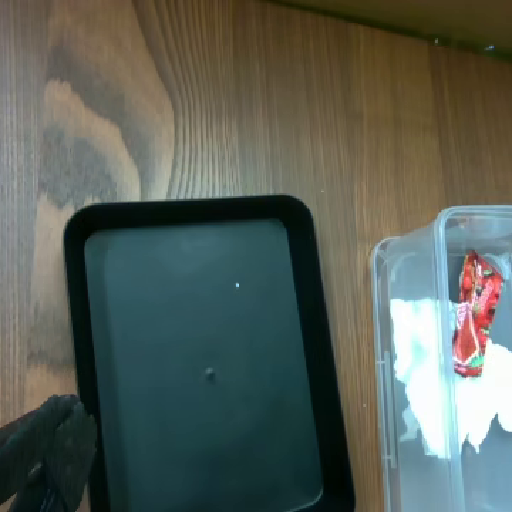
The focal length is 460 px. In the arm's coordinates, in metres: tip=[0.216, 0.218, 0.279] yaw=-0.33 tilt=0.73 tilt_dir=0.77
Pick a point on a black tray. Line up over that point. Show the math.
Black tray: at (204, 343)
Going straight down, the gripper lands at: (169, 361)
Gap right in the picture ≈ 0.026 m
Gap up in the picture ≈ 0.014 m
Picture right, in the arm's axes = (cos(yaw), sin(yaw)) = (cos(-0.33), sin(-0.33)) = (0.946, -0.324)
Picture up, in the arm's axes = (-sin(yaw), cos(yaw)) = (0.324, 0.946)
Move = gap right · picture right + gap up · picture up = 0.026 · (0.946, -0.324) + 0.014 · (0.324, 0.946) = (0.029, 0.005) m
Goal = tip + move = (0.216, 0.218) + (0.029, 0.005) = (0.245, 0.223) m
Length of the move = √(0.029² + 0.005²) = 0.029 m
Lined up already (within 0.02 m)? 0.029 ≥ 0.02, so no
